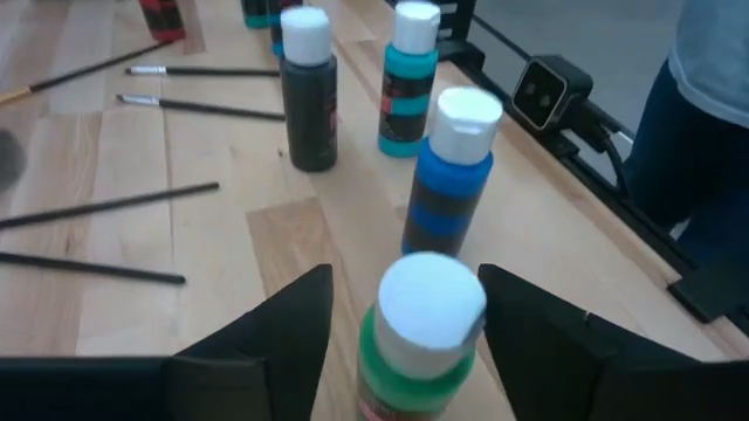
Prompt: If the white cap located at (433, 296) were pushed toward the left edge of the photo, would it get horizontally farther from the small red bottle located at (167, 23)?
Response: No

Prompt: Turning the picture a quarter turn clockwise, is the green bottle located at (423, 323) then below or above the small red bottle located at (167, 23)?
Response: Below

Prompt: In top-left-origin pixel coordinates, is the y of the small red bottle located at (167, 23) minus the y of the white cap located at (433, 296) negative or positive?
Response: Negative

